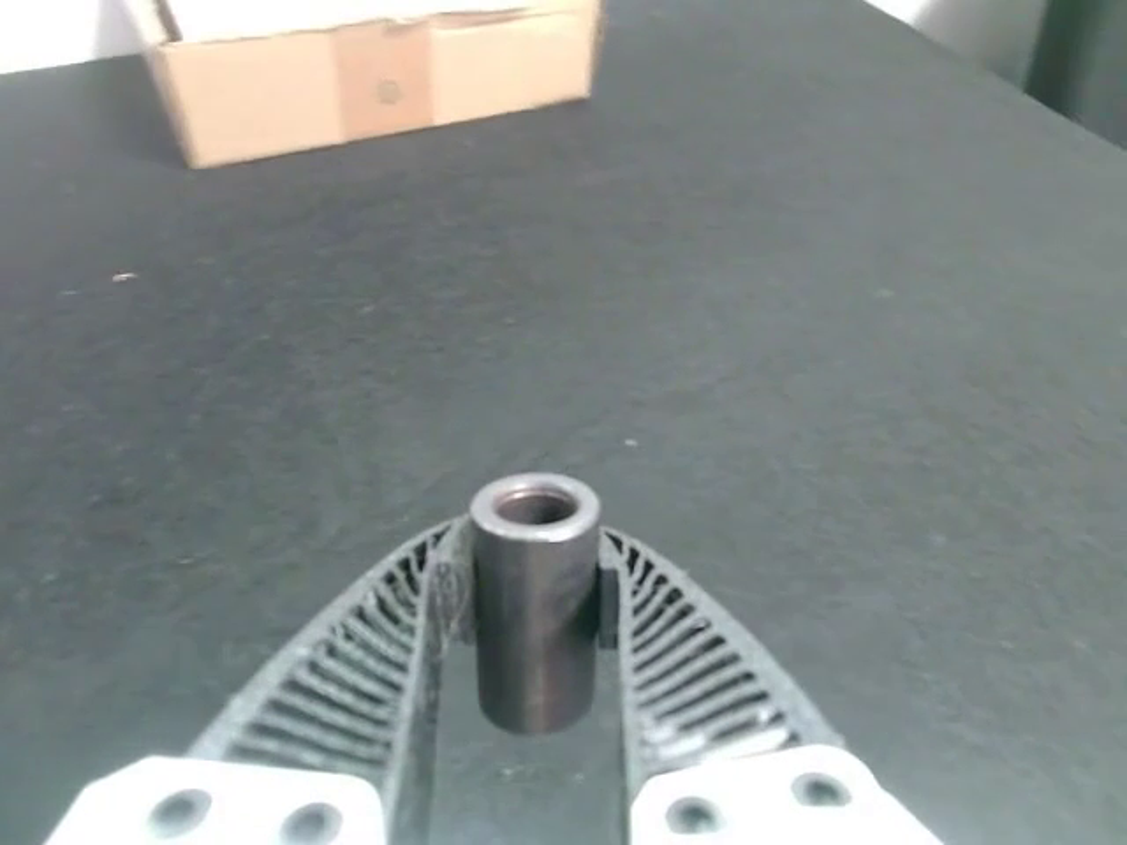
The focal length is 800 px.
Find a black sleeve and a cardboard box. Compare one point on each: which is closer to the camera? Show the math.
Black sleeve: pixel (536, 597), depth ≈ 11.7 cm
Cardboard box: pixel (368, 73), depth ≈ 33.0 cm
Comparison: 11.7 < 33.0
Closer to the camera: black sleeve
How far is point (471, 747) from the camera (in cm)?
19.3
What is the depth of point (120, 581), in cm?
21.4
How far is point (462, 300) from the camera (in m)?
0.295
